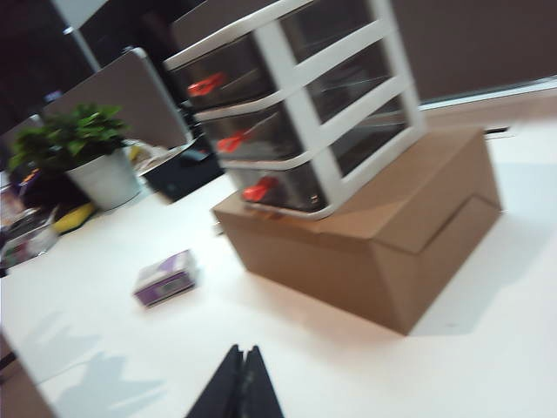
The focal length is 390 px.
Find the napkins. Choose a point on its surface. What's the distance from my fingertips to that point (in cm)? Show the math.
Where the fingertips would meet: at (246, 361), depth ≈ 9.6 cm
Napkins: at (166, 279), depth ≈ 49.3 cm
Ahead = object depth − fingertip depth = 49.3 − 9.6 = 39.7 cm
Right of the fingertips ≈ -13.6 cm
Down from the fingertips ≈ 5.1 cm
Straight-line distance = √(ahead² + right² + down²) = √(39.7² + (-13.6)² + 5.1²) = 42.3 cm
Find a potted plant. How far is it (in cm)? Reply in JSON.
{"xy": [88, 157], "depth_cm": 95.1}
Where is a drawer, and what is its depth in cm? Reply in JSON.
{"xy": [296, 114], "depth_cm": 29.6}
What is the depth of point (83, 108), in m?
1.01
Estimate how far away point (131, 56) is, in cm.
126.1
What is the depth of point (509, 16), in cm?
54.5
